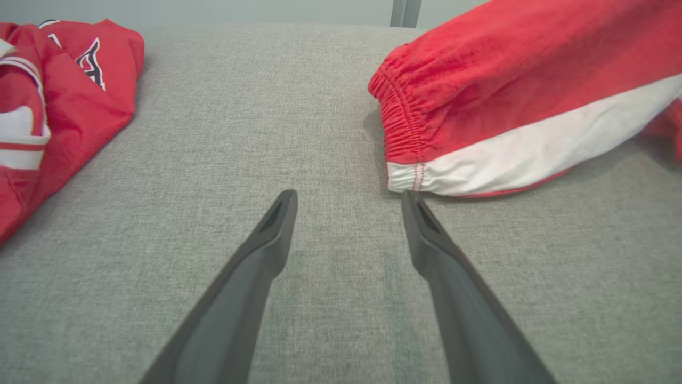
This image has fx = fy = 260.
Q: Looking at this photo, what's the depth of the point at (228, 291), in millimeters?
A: 64 millimeters
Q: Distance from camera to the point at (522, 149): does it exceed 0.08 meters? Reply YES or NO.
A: YES
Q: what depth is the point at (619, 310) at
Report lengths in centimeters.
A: 12.1 centimeters
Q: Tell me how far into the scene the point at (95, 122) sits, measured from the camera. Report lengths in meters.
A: 0.168 meters
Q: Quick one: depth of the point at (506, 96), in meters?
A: 0.144 meters
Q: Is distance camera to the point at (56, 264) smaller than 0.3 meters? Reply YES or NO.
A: YES
